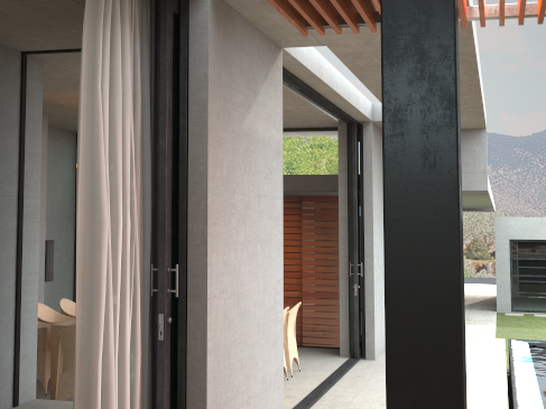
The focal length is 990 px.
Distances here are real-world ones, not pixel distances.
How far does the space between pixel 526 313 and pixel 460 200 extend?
29.5 metres

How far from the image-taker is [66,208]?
50.7 ft

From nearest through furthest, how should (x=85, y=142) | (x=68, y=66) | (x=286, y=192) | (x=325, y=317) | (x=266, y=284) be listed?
(x=85, y=142) < (x=266, y=284) < (x=68, y=66) < (x=286, y=192) < (x=325, y=317)

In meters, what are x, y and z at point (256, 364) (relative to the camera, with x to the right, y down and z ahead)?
(-0.13, 1.12, 7.14)

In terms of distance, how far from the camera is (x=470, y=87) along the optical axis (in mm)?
10617

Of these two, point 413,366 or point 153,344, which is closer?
point 413,366

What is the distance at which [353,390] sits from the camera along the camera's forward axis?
37.5ft

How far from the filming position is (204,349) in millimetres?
5930

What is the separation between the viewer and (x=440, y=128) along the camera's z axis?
66.5 inches

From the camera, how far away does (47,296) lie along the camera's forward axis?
14812 millimetres

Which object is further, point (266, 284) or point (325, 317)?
point (325, 317)

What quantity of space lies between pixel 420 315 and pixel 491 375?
37.8 ft

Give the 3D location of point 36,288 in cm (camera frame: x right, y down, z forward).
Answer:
(-204, 73, 849)

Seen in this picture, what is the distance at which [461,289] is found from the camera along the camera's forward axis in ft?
5.51

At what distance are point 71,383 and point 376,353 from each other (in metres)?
5.83

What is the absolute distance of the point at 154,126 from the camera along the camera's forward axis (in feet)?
19.8

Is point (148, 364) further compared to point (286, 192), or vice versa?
point (286, 192)

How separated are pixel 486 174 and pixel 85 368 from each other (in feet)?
35.2

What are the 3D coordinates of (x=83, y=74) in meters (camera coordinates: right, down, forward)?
(-1.02, -0.70, 5.27)

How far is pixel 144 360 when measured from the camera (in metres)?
5.91

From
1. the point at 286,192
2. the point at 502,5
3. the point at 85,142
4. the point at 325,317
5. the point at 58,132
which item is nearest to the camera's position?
the point at 85,142

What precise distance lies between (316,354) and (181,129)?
8.64 m

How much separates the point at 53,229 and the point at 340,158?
449 centimetres
